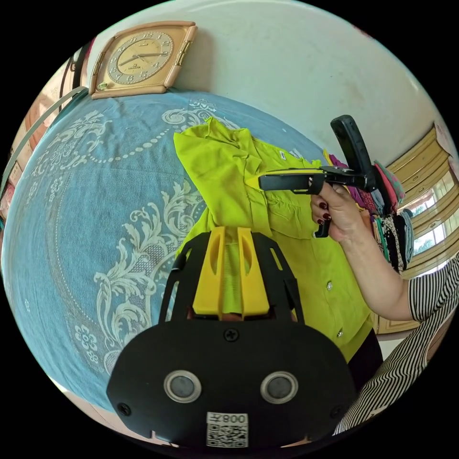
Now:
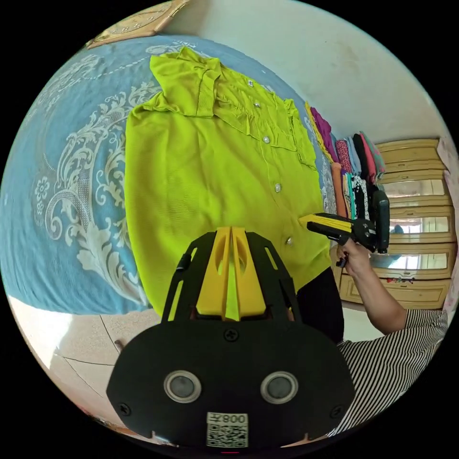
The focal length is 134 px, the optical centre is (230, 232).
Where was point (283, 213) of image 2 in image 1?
[335, 310]
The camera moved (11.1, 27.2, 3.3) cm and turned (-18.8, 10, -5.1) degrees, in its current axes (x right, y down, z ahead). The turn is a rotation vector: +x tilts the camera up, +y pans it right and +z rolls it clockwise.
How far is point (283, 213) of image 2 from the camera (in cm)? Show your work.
Match in image 1: (335, 310)
Lens distortion: too large to triangulate
Depth by eye ≈ 50.5 cm
